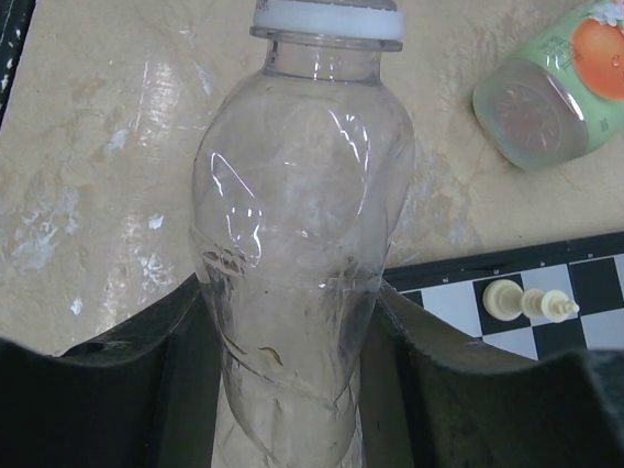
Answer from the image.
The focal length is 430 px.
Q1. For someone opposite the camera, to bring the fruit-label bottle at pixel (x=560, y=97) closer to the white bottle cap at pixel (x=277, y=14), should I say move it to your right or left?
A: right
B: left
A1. A

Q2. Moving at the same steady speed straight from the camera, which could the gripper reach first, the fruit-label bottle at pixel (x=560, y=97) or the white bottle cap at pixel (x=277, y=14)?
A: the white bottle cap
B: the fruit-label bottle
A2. A

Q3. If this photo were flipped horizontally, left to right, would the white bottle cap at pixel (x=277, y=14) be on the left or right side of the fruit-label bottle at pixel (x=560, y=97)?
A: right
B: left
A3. A

